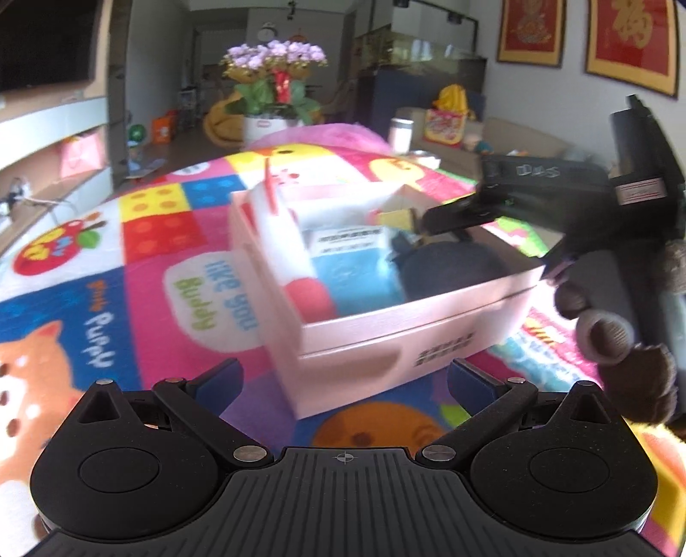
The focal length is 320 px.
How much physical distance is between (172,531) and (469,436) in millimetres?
66

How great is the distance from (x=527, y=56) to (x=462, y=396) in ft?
8.556

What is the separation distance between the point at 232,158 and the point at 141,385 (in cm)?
47.2

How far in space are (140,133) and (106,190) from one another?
80.7 centimetres

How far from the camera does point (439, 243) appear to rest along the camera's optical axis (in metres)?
0.223

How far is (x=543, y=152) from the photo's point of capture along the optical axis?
1.572 metres

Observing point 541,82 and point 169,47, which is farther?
point 169,47

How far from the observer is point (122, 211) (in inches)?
13.59

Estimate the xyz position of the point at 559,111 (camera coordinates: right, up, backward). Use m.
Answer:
(1.395, 1.106, -1.499)

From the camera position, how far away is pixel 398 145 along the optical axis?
2.967 ft

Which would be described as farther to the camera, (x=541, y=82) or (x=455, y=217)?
(x=541, y=82)

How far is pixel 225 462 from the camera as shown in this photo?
0.058 m

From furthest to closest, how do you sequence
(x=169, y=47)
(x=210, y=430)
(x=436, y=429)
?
(x=169, y=47)
(x=436, y=429)
(x=210, y=430)

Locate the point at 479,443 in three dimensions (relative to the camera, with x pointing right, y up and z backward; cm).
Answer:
(3.2, -3.7, -6.3)

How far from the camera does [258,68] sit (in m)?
0.974

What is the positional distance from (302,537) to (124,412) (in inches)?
2.32

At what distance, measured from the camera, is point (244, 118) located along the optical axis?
1.118 m

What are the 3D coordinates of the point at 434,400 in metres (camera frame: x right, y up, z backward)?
(0.057, -0.074, -0.188)

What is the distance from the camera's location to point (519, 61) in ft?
5.590

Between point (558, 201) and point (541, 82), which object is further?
point (541, 82)

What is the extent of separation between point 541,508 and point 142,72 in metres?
4.263

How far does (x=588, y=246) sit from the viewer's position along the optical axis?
153 mm

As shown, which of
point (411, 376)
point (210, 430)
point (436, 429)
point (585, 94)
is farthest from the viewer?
point (585, 94)
